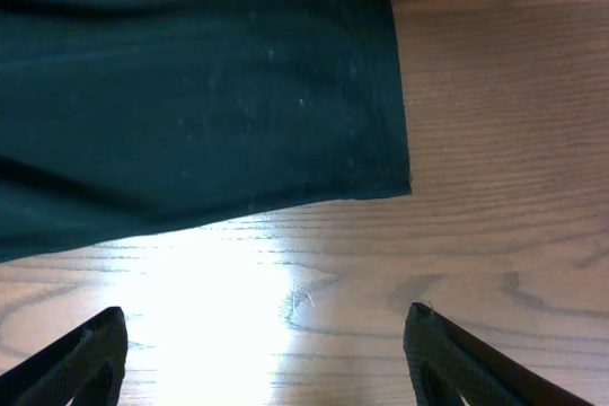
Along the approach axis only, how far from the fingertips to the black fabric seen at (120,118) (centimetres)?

Approx. 17.1 cm.

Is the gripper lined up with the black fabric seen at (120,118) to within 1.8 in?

No.

